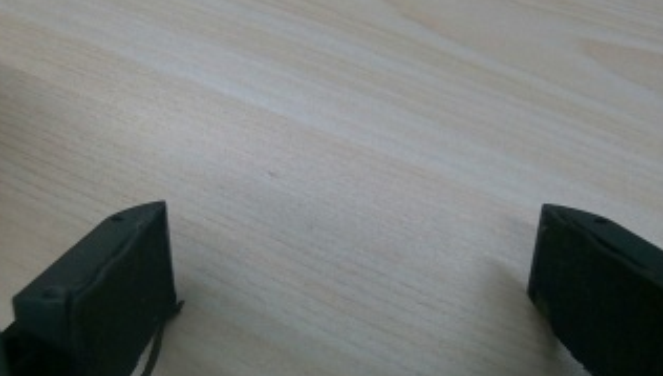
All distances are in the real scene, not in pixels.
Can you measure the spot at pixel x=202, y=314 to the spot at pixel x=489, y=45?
11.6 cm.

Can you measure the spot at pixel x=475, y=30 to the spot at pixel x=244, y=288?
10.8 cm.

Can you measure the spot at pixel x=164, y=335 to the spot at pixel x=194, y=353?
0.8 cm.

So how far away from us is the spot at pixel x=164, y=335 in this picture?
9.7 cm.

